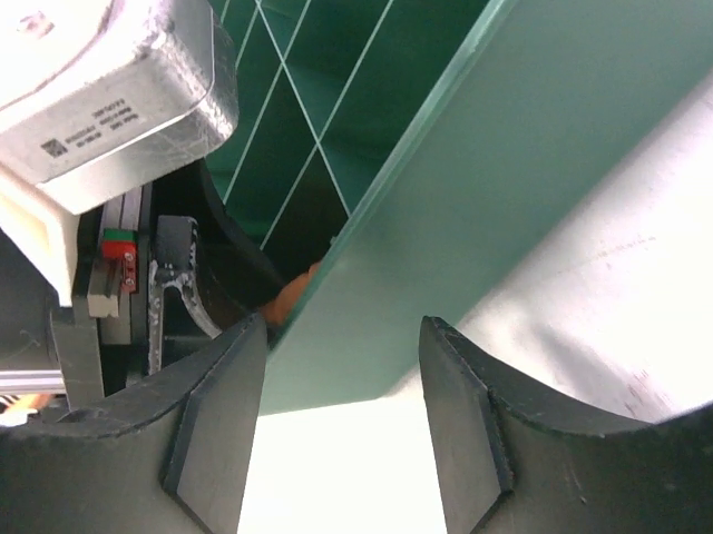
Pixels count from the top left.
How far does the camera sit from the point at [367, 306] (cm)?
Roughly 16.0 cm.
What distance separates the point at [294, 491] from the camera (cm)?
The camera is 29.9 cm from the point at [294, 491].
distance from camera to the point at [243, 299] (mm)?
That's 183 mm.
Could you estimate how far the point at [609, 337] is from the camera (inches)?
The depth is 5.8 in.
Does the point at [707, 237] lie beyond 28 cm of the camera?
no
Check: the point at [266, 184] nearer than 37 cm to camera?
yes
